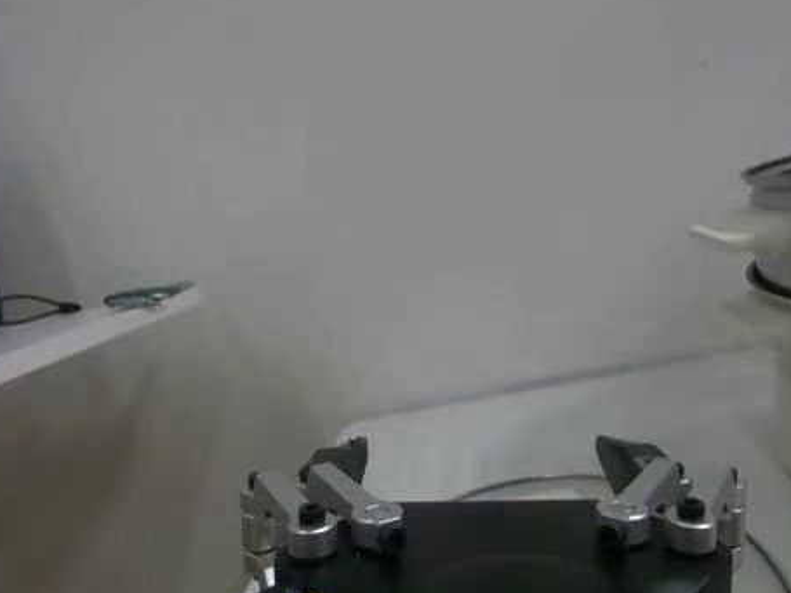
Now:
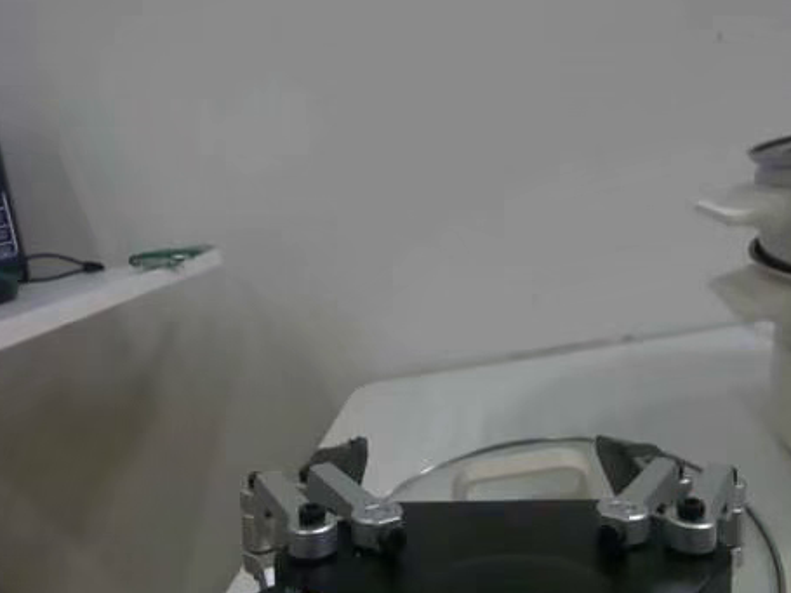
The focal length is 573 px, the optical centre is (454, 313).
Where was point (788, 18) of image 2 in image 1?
[768, 43]
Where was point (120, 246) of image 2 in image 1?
[98, 285]
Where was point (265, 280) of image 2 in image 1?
[249, 316]
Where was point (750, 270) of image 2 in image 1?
[750, 296]
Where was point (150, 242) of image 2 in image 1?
[128, 280]
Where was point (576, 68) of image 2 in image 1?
[560, 96]
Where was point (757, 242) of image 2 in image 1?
[754, 267]
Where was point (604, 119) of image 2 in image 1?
[590, 145]
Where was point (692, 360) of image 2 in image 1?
[690, 387]
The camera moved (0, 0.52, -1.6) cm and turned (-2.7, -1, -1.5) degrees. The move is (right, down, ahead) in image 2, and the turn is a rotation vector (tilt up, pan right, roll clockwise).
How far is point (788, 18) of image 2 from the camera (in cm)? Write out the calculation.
In image 1: (768, 43)
Lens distortion: small
Corrected for the turn = (768, 43) rotated by (2.7, 1, 1.5) degrees = (796, 15)
Parallax in x = 796 - 788 = 8 px, too small to triangulate
Estimated depth ≈ 59.5 cm
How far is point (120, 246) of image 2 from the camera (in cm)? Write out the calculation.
In image 1: (98, 285)
Lens distortion: small
Corrected for the turn = (98, 285) rotated by (2.7, 1, 1.5) degrees = (112, 249)
Parallax in x = 112 - 120 = -8 px, too small to triangulate
Estimated depth ≈ 72.8 cm
